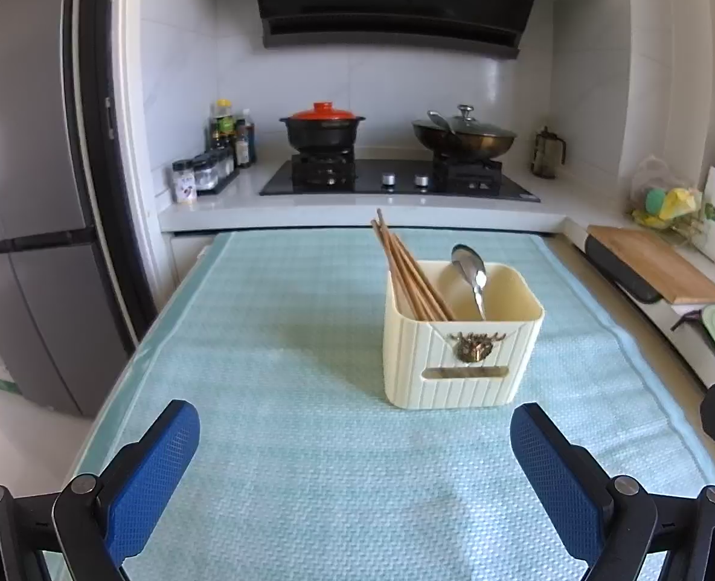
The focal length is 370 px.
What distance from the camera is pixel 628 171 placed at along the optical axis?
0.841 m

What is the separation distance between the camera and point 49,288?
0.838m

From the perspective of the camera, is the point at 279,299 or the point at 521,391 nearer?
the point at 521,391

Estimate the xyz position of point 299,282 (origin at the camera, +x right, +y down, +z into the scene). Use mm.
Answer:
(-102, -14, 647)

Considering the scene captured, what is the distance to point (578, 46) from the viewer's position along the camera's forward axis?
35.65 inches

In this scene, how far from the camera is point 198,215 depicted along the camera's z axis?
82.4 cm

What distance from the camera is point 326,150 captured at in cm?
100.4

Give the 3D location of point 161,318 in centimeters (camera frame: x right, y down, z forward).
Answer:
(-31.9, 4.5, 54.8)

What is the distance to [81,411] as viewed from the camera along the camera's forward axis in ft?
3.670

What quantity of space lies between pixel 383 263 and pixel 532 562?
22.18 inches

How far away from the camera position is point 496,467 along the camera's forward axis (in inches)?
13.09

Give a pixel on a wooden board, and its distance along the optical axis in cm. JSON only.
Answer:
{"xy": [658, 264], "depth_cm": 56.6}

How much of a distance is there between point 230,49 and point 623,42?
1292 millimetres

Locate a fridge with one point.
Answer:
(12, 189)

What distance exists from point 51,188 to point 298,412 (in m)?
0.879

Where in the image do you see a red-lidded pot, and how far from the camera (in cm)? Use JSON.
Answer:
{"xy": [323, 125], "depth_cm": 94.8}

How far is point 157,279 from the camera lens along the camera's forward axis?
0.842 meters

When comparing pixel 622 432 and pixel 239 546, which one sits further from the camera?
pixel 622 432

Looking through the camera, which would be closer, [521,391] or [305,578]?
[305,578]

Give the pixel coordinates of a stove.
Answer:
(398,177)

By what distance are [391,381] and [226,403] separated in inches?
7.63

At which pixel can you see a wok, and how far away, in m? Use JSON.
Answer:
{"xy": [465, 134], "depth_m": 0.901}

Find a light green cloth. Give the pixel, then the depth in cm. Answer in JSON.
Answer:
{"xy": [296, 382], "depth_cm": 44.1}
